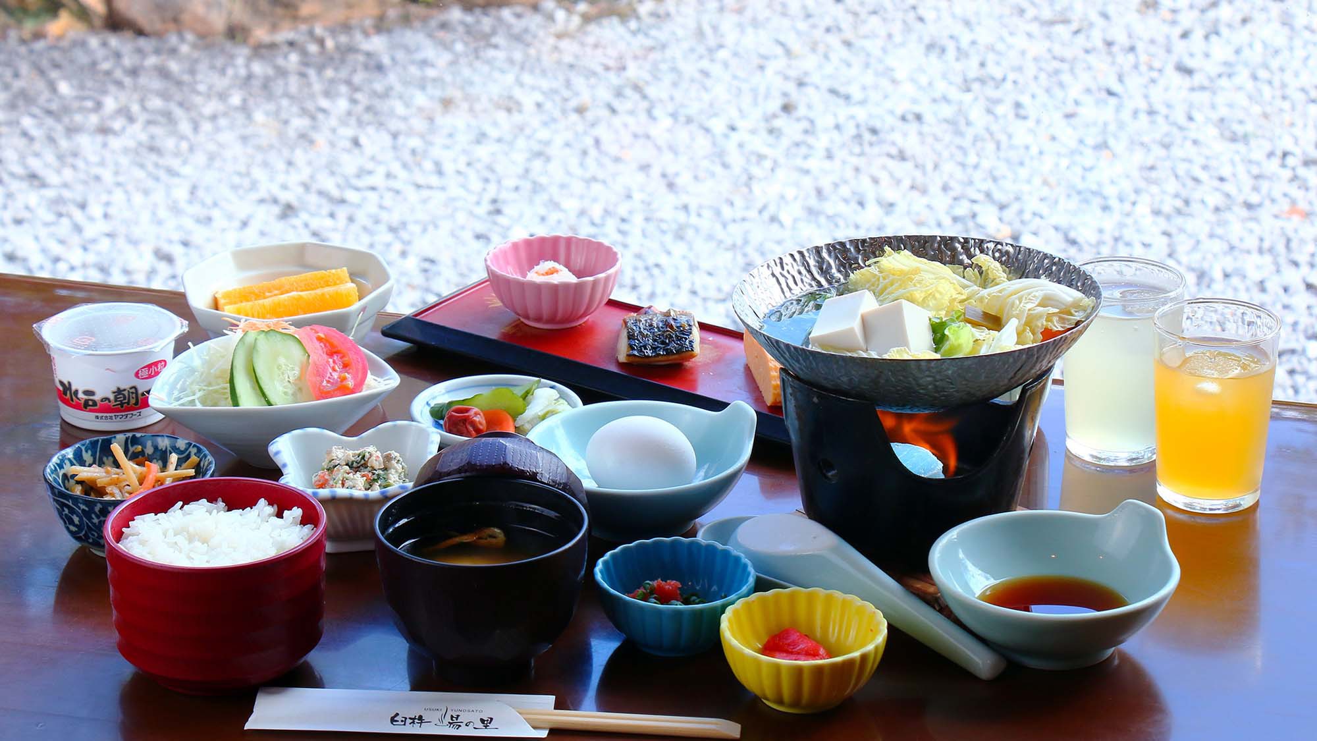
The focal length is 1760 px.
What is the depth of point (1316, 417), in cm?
116.6
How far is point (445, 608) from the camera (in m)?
0.850
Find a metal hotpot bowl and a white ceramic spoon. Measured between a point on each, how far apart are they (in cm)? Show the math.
Metal hotpot bowl: at (906, 372), depth ≈ 89.6 cm
White ceramic spoon: at (856, 577), depth ≈ 92.9 cm
Gap across the image ≈ 11.1 cm
Depth gap = 92.9 − 89.6 = 3.3 cm
Total distance = √(gap across the image² + depth gap²) = √(11.1² + 3.3²) = 11.6 cm
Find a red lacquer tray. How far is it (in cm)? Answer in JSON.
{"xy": [587, 352], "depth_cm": 125.2}
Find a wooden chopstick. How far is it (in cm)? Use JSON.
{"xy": [629, 724], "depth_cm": 85.0}
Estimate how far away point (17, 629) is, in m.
0.920
